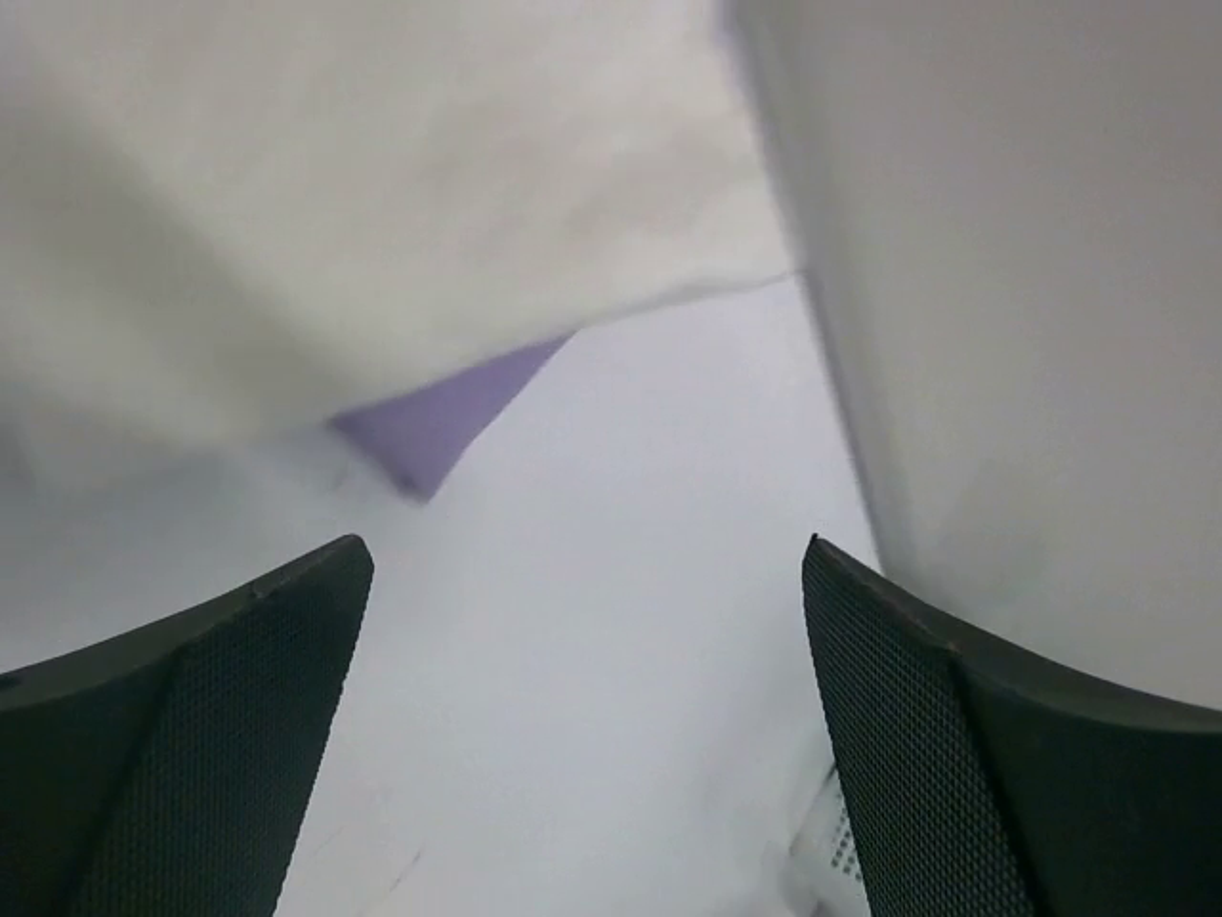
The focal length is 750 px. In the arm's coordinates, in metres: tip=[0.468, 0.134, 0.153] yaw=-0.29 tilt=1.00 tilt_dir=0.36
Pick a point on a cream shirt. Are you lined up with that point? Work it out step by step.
Cream shirt: pixel (344, 191)
Where the gripper would land if lowered vertically: (258, 424)
Error right in the image ≈ 0.018 m
Error up in the image ≈ 0.067 m
Image right, in the arm's axes = (cos(yaw), sin(yaw)) = (cos(-0.29), sin(-0.29)) = (0.958, -0.286)
Image up, in the arm's axes = (-sin(yaw), cos(yaw)) = (0.286, 0.958)
Move = error right × image right + error up × image up = 0.018 × (0.958, -0.286) + 0.067 × (0.286, 0.958) = (0.036, 0.059) m
Goal = tip + move = (0.468, 0.134) + (0.036, 0.059) = (0.504, 0.193) m
Length of the move = √(0.036² + 0.059²) = 0.069 m
Lined up (within 0.02 m)? 0.069 ≥ 0.02, so no
